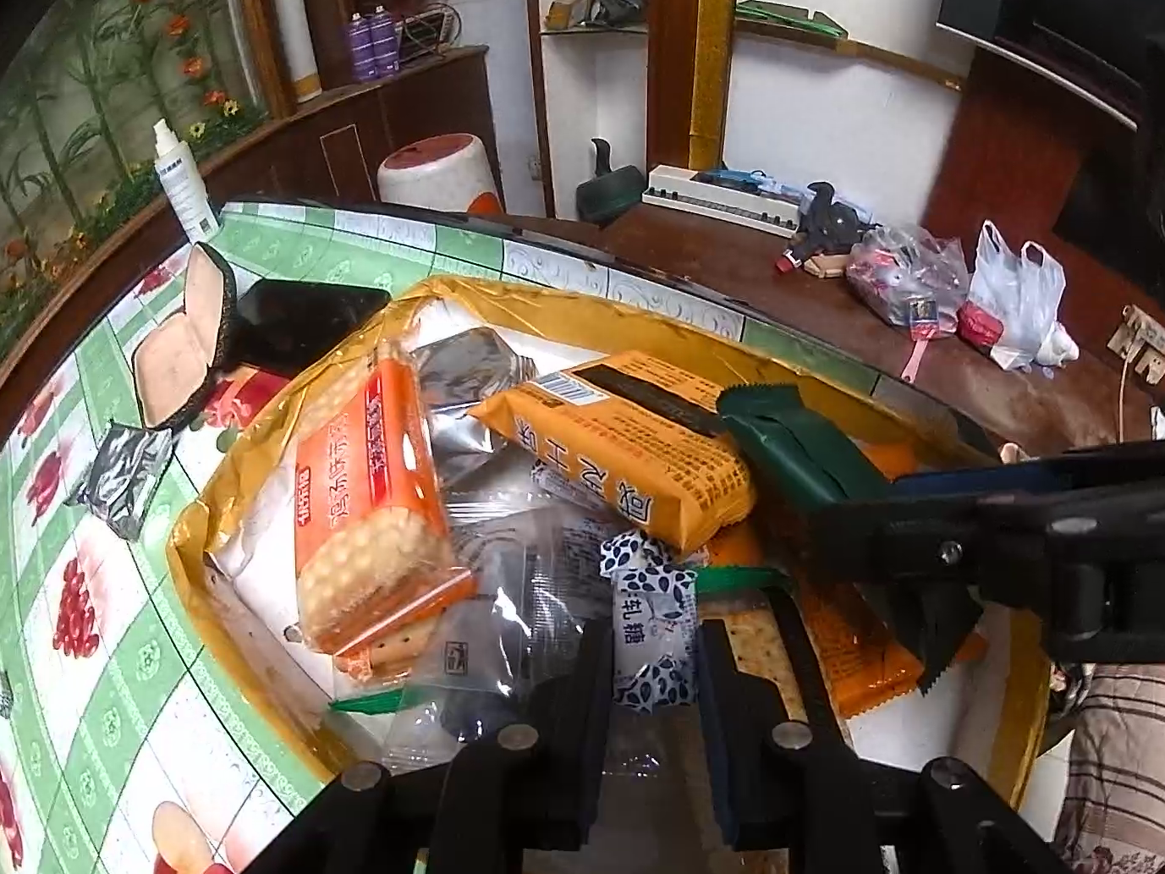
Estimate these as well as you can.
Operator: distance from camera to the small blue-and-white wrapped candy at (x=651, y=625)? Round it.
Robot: 12 centimetres
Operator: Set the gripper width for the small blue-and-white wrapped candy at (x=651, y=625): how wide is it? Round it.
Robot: 2 centimetres
